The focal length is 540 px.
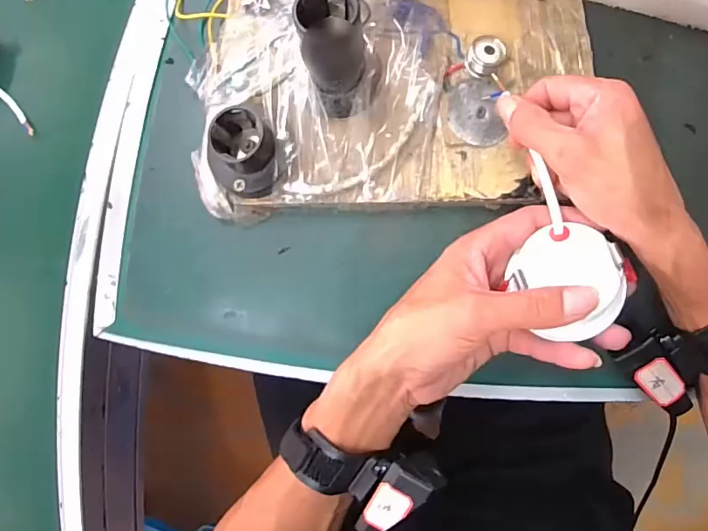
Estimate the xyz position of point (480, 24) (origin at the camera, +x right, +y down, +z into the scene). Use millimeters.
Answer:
(87, -169, 343)

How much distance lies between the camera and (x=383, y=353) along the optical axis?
0.944 ft

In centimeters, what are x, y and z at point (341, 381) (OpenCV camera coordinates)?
(-0.8, 6.7, 30.5)

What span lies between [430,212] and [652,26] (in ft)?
0.779

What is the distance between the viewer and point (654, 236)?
258 millimetres

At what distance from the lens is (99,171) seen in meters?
0.398

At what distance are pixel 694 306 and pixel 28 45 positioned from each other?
60.1cm

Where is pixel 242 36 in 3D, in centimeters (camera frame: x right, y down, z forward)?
(-8.2, -15.6, 34.5)

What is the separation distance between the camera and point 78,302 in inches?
15.45

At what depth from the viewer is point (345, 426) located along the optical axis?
30.7 centimetres

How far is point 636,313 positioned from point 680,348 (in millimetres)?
46

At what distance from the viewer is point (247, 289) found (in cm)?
36.3

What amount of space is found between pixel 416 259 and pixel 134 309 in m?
0.209

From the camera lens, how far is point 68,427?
387 mm

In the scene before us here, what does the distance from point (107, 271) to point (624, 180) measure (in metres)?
0.356

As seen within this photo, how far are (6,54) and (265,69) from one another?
1.084 ft

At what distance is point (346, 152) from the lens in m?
0.337

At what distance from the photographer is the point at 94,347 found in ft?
1.327
